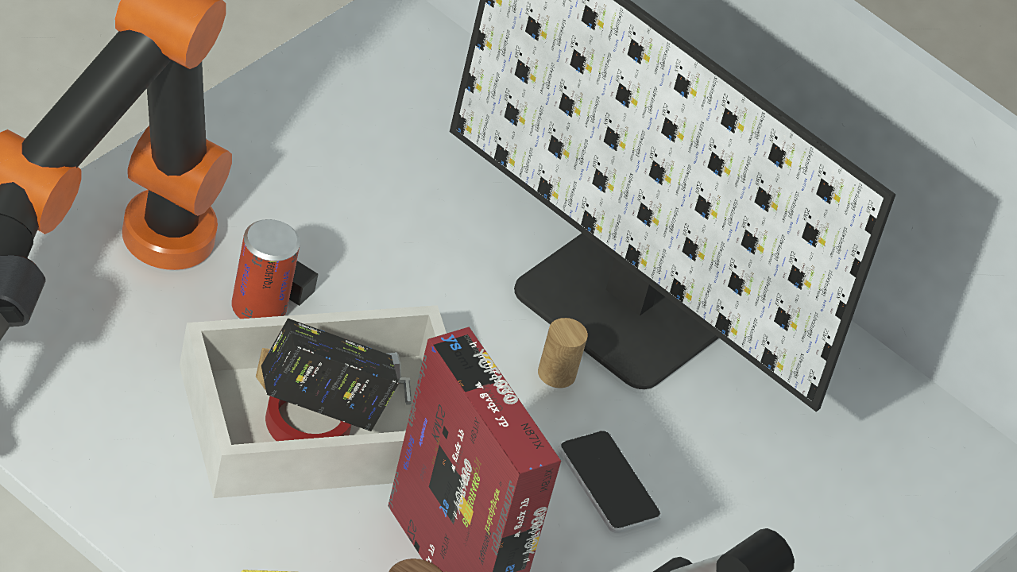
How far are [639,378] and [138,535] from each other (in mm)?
657

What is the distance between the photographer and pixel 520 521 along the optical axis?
13.979ft

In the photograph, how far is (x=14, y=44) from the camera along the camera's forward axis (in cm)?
591.2

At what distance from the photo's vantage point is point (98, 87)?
4357mm

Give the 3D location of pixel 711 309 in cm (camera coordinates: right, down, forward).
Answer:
(23.9, 2.8, 465.4)

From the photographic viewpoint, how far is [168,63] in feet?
14.402

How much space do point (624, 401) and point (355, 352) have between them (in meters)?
0.373

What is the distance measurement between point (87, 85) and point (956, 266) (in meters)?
1.057

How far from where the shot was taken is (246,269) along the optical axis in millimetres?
4598

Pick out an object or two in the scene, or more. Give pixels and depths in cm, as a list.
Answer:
- block (303,284): 467.4 cm
- can (265,270): 458.3 cm

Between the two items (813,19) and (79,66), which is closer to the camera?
(813,19)

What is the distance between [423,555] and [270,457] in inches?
8.08

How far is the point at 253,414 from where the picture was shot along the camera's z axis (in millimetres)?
4559

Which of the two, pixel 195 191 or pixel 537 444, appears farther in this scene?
pixel 195 191

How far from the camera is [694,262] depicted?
4635 mm

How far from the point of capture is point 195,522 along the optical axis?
4439 mm

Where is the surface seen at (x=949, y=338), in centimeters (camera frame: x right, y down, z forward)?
(52.7, 6.3, 473.6)

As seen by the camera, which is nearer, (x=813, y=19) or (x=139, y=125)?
(x=813, y=19)
